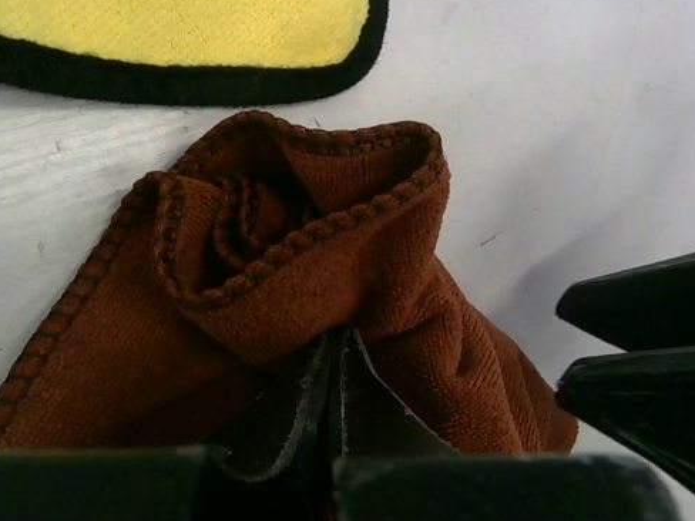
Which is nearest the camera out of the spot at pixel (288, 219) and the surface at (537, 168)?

Looks like the spot at pixel (288, 219).

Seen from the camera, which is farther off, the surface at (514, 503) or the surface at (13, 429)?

I'd go with the surface at (13, 429).

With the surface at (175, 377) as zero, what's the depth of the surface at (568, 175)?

0.103 m behind.

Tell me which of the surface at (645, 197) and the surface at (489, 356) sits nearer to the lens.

Closer: the surface at (489, 356)

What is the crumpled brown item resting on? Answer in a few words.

A white surface

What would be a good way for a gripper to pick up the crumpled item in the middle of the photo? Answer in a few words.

Pinch a raised fold and lift

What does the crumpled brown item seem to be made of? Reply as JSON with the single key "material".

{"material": "fabric"}

